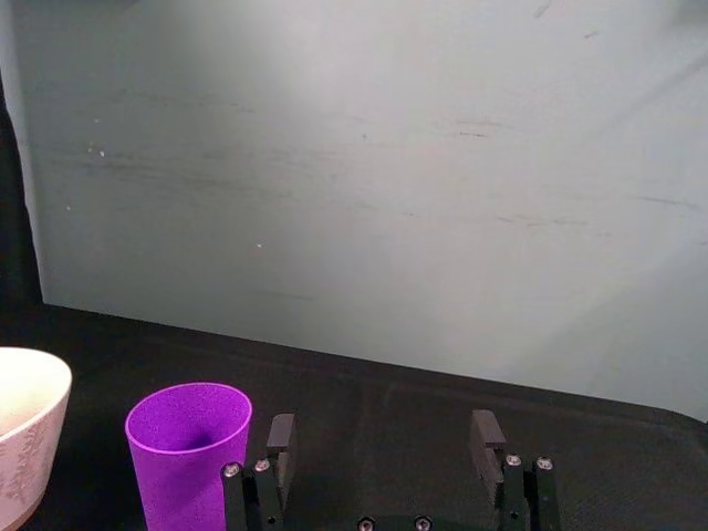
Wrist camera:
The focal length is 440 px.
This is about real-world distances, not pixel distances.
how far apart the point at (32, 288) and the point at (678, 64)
About 117.3 centimetres.
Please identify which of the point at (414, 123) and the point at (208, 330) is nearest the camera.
That would be the point at (414, 123).
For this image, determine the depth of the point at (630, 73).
62.2 centimetres.
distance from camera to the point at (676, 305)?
I'd say 68.4 centimetres.
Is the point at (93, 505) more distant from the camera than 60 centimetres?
No
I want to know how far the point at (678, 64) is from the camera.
Maybe 60.8 centimetres.
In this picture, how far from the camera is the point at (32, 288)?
About 86.1 centimetres from the camera.
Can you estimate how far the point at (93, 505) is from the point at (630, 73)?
About 79.0 centimetres.
